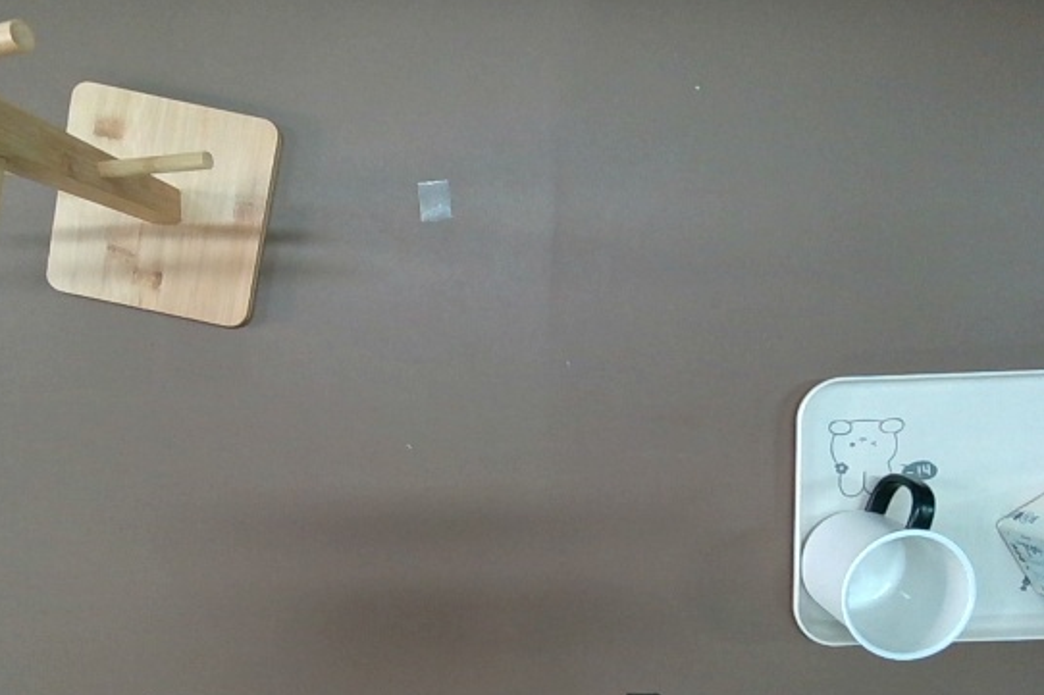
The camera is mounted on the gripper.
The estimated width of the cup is 3.6 inches.
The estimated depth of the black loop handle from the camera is 20.9 inches.
